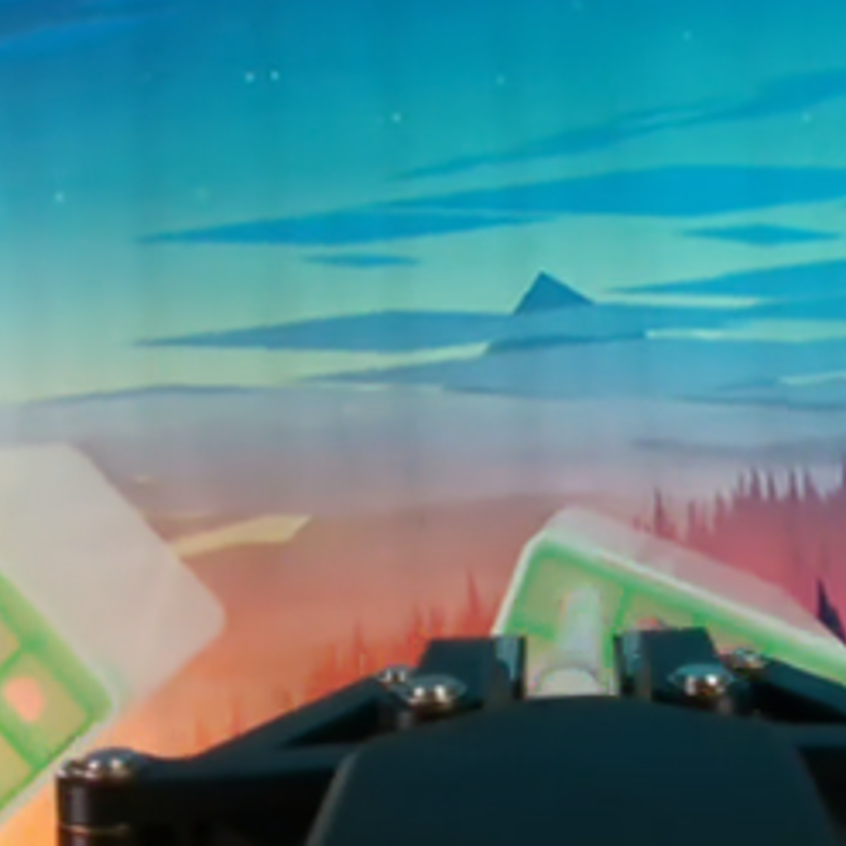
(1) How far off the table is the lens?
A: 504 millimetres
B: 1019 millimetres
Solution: A
